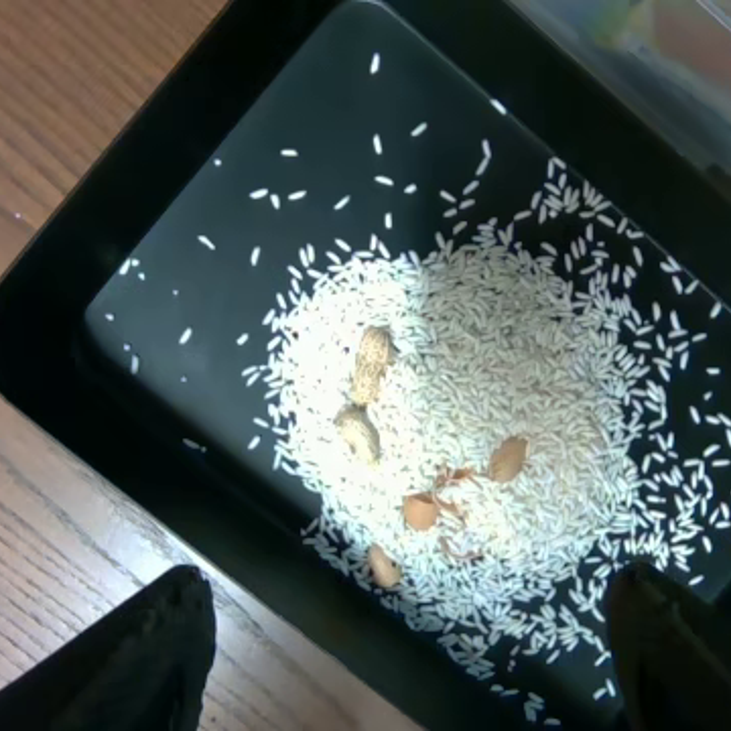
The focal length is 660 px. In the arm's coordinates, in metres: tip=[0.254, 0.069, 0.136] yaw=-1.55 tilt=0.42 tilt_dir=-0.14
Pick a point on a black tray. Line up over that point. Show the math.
Black tray: pixel (159, 200)
Going straight down, the gripper lands at: (374, 445)
Offset right in the picture ≈ -0.075 m
Offset up in the picture ≈ 0.085 m
Picture right, in the arm's axes = (cos(yaw), sin(yaw)) = (cos(-1.55), sin(-1.55)) = (0.021, -1.000)
Picture up, in the arm's axes = (-sin(yaw), cos(yaw)) = (1.000, 0.021)
Move = offset right * picture right + offset up * picture up = -0.075 * (0.021, -1.000) + 0.085 * (1.000, 0.021) = (0.083, 0.077) m
New position = tip + move = (0.254, 0.069) + (0.083, 0.077) = (0.337, 0.146) m
Distance to move = sqrt(0.083^2 + 0.077^2) = 0.113 m
Lined up already (within 0.02 m)? 0.113 >= 0.02, so no
